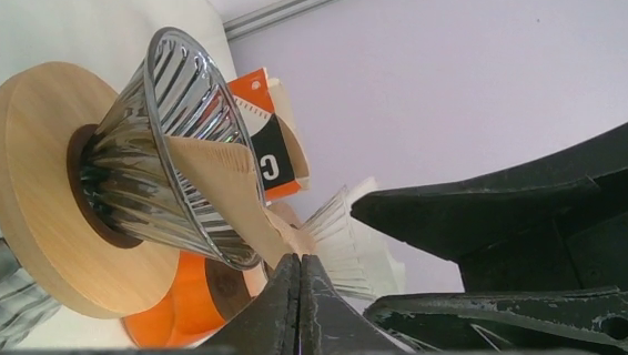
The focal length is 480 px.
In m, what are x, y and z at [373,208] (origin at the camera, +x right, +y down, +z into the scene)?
(0.023, 0.012, 0.189)

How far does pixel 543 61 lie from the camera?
877 millimetres

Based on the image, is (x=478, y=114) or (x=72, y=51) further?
(x=478, y=114)

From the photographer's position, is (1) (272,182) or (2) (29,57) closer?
(2) (29,57)

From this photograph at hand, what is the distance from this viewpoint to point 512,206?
7.67 inches

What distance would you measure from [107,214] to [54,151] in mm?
33

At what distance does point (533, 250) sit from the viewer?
0.211 metres

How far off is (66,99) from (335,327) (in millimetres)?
178

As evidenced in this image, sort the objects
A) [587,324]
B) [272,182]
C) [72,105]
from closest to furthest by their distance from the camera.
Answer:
[587,324] < [72,105] < [272,182]

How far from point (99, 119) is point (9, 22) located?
19.0 centimetres

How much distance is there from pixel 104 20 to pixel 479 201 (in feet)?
1.459

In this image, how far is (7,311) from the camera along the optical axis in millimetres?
203

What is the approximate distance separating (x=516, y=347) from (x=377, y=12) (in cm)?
87.1

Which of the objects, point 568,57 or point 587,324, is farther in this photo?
point 568,57

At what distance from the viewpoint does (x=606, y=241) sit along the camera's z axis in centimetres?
19.2

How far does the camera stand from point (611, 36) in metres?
0.860

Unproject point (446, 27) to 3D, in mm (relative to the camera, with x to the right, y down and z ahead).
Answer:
(249, -282, 919)

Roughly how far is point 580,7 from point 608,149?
0.825 meters

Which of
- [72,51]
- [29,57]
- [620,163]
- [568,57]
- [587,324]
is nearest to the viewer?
[587,324]

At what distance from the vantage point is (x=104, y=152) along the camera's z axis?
19.1 cm

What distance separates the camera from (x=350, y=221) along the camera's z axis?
0.335 metres

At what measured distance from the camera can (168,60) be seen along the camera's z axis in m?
0.211

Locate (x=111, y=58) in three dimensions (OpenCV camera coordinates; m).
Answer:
(-0.203, -0.119, 0.480)
